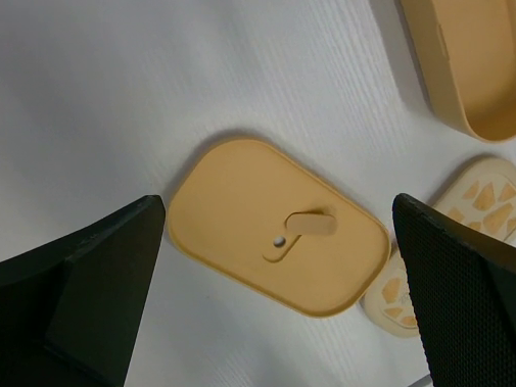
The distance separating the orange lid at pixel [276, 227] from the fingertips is 0.160m.
